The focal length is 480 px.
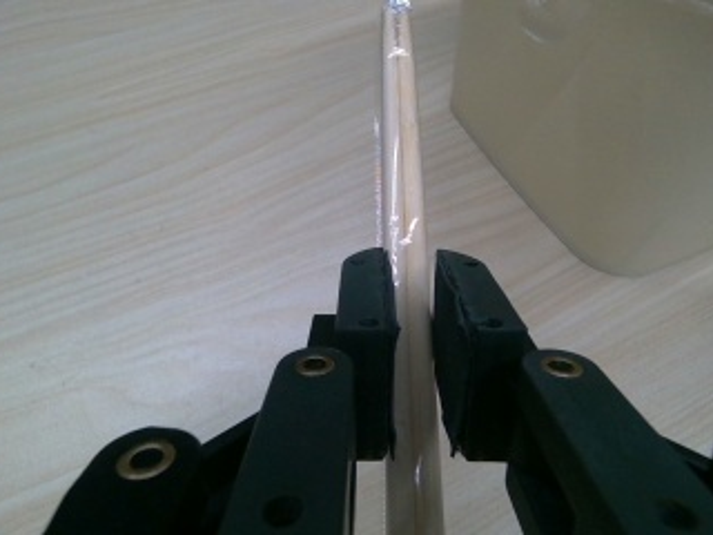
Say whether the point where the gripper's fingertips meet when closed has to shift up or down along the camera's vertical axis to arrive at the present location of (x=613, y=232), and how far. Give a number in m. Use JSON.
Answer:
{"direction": "up", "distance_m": 0.020}

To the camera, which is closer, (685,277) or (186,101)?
(685,277)

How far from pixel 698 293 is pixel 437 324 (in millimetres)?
157

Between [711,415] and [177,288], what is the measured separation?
0.20 meters

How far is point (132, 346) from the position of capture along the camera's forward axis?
184mm

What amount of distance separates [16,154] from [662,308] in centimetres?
30.4

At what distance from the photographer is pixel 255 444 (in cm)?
5.7

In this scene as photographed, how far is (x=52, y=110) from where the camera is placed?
10.15 inches

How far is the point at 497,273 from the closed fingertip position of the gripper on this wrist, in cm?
9.8

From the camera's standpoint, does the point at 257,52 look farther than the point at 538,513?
Yes

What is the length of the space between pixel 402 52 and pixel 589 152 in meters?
0.07

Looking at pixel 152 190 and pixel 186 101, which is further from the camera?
pixel 186 101

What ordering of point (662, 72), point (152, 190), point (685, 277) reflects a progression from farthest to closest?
point (152, 190), point (685, 277), point (662, 72)

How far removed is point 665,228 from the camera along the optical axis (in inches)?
6.62

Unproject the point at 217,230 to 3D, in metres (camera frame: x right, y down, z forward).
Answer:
(-0.061, -0.016, 0.214)

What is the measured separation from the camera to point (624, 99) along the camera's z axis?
0.473ft

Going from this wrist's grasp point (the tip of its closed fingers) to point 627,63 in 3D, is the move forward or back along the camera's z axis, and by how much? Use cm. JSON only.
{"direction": "forward", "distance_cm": 2.6}

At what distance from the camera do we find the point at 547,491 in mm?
66

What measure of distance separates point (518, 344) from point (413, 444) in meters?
0.03

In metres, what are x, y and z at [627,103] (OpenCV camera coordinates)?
(0.083, -0.050, 0.145)

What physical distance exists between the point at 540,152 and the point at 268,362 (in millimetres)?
136

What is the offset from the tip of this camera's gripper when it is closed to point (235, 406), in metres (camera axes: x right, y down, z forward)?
(-0.056, 0.043, 0.059)

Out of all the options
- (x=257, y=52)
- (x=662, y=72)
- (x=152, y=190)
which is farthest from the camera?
(x=257, y=52)

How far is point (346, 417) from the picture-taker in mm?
62

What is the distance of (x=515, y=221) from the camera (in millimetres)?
214

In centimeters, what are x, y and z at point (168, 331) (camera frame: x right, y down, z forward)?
(-7.3, 2.5, 18.8)

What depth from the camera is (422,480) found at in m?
0.09
